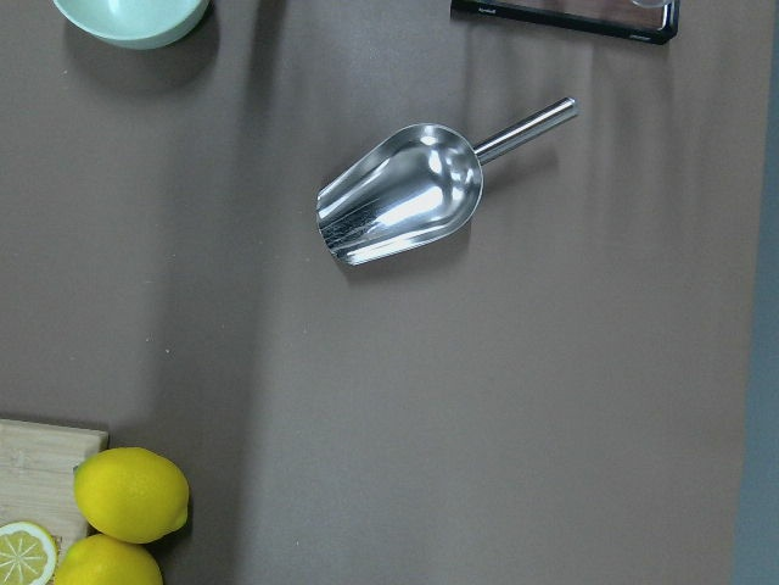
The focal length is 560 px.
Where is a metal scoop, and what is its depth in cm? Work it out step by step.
Pixel: (412, 189)
Opposite edges: (417, 125), (475, 209)
Size in pixels = sqrt((475 - 417)^2 + (209 - 125)^2) = 102 px
Physical size: about 8.6 cm
Depth = focal length * physical size / size in pixels = 560 * 8.6 / 102 = 47.2 cm
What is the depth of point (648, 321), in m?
0.517
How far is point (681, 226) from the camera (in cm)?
52.5
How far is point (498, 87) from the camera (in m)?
0.522
